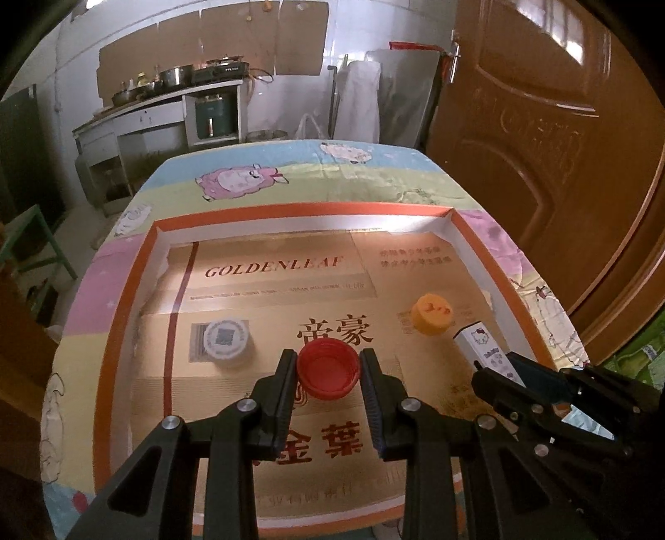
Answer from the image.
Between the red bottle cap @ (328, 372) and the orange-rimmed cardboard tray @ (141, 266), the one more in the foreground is the red bottle cap.
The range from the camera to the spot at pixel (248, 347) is 5.7in.
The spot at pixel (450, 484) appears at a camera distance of 1.7in.
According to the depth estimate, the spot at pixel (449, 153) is 30.0in from the camera.
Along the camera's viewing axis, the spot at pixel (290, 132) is 63.9in out.
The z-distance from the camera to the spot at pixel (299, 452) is 4.6in.
